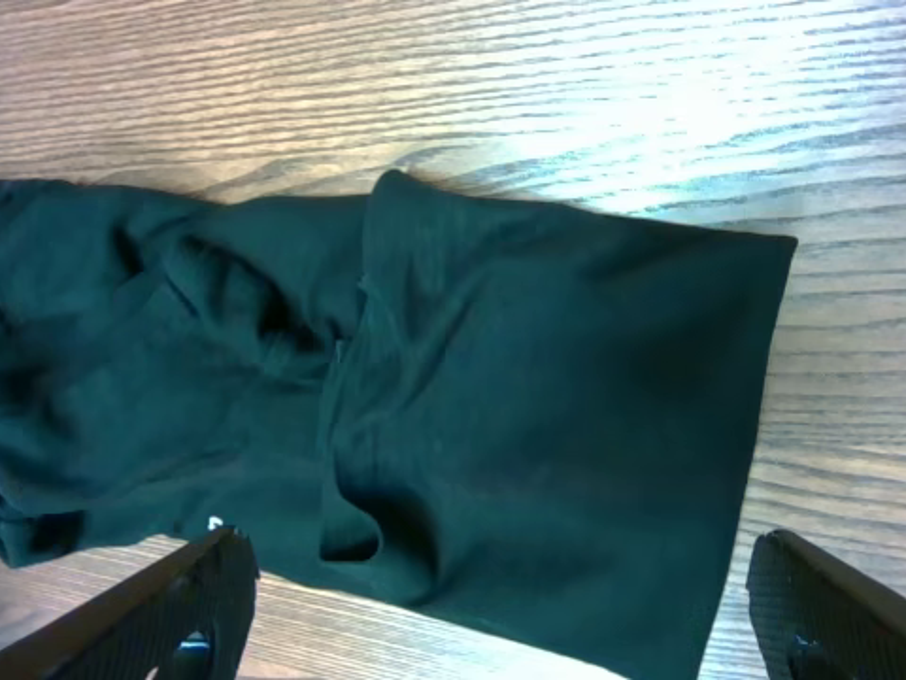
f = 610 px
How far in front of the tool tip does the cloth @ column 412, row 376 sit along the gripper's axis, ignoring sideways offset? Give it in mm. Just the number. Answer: 148
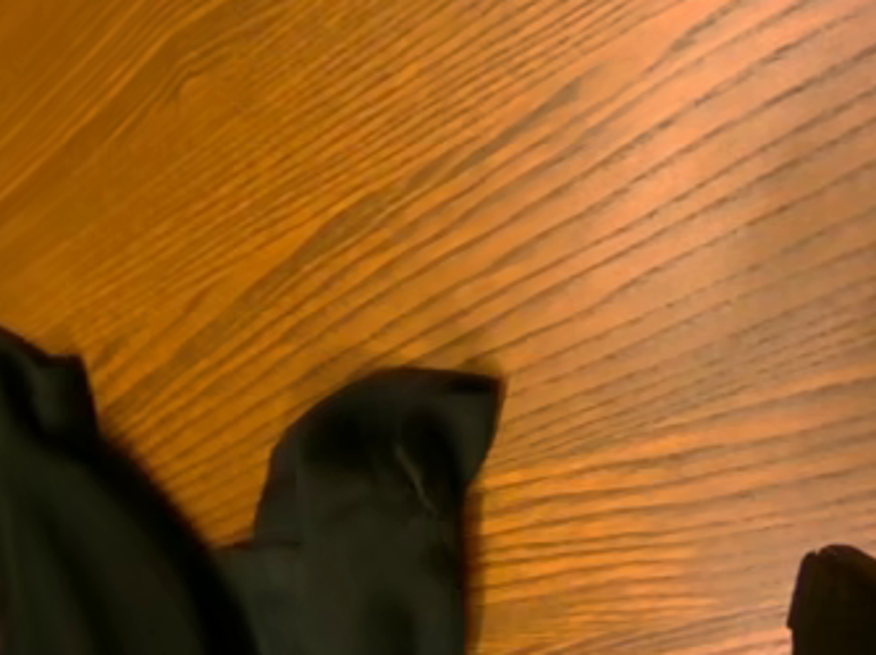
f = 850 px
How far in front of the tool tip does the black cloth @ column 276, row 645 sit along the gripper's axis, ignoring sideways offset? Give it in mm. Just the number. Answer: 213
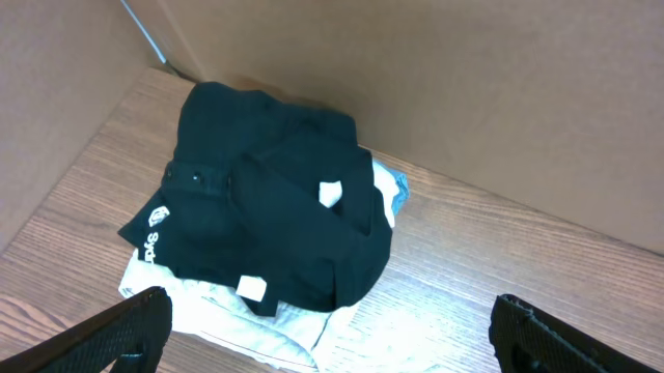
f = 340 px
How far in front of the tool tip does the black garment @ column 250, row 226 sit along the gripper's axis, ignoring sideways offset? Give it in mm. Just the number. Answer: 204
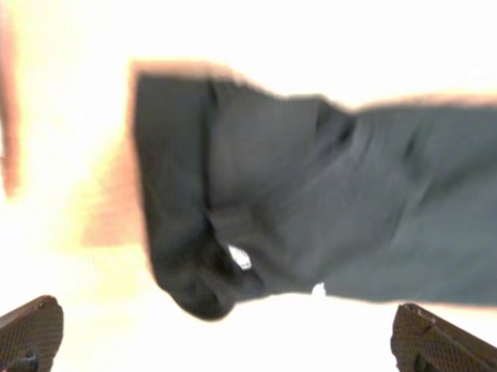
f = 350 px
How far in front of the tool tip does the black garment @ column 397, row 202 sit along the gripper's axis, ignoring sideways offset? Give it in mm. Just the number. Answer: 216
